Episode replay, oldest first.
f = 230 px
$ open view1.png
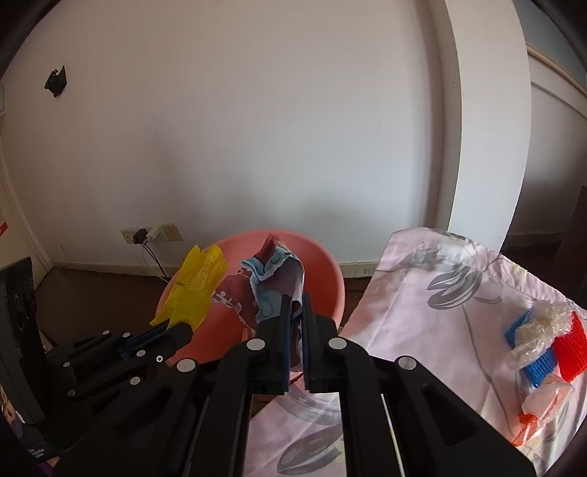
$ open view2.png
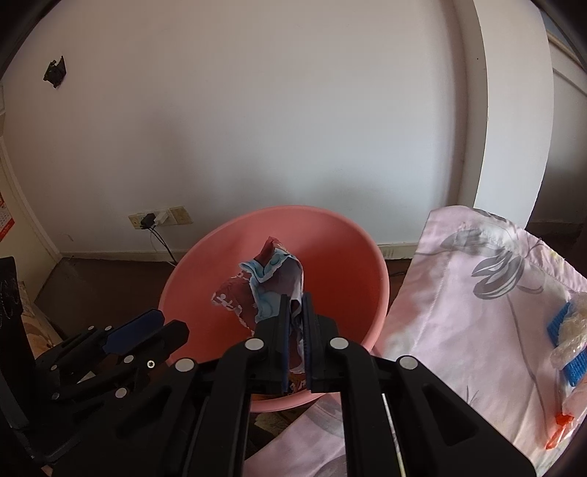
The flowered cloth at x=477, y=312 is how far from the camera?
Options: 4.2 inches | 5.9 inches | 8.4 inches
5.9 inches
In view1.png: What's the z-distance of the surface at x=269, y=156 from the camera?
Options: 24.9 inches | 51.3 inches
24.9 inches
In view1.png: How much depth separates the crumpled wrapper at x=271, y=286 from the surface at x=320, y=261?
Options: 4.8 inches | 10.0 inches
4.8 inches
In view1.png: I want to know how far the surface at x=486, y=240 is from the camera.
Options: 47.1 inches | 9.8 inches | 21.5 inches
21.5 inches
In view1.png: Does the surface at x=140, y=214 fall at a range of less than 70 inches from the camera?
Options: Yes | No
Yes
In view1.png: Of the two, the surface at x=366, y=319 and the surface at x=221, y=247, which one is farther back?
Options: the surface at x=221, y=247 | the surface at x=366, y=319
the surface at x=221, y=247
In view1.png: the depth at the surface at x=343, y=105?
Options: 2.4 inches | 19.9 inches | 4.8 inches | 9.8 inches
19.9 inches
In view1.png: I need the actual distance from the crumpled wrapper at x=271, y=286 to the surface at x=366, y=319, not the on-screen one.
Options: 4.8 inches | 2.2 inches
4.8 inches
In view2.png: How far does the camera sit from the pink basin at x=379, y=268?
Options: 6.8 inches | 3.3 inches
6.8 inches
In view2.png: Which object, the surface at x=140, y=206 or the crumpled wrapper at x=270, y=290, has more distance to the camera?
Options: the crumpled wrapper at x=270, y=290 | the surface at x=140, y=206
the surface at x=140, y=206
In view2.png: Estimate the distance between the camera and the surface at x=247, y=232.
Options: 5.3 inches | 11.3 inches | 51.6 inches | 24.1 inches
11.3 inches
